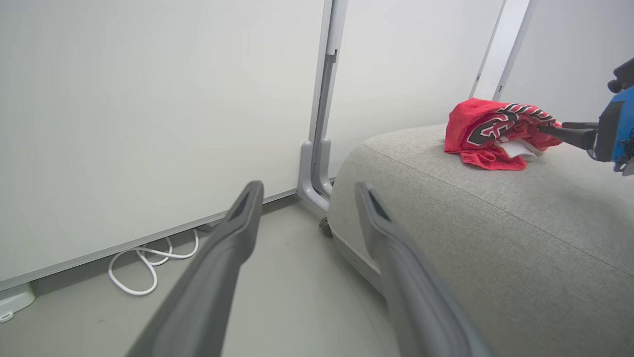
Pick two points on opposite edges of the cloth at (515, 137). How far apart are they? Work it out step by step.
Actual size ~ 18.4 cm
Endpoints: (446, 129), (559, 143)
Size in pixels = sqrt((559 - 446)**2 + (143 - 129)**2) = 114 px
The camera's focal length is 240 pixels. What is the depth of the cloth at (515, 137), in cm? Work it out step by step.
Distance from the camera = focal length * actual size / size in pixels = 240 * 18.4 / 114 = 38.7 cm
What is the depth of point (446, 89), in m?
1.146
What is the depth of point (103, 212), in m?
0.459
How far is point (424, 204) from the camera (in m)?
0.378
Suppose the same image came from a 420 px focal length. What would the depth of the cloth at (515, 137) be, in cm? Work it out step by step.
Distance from the camera = focal length * actual size / size in pixels = 420 * 18.4 / 114 = 67.8 cm
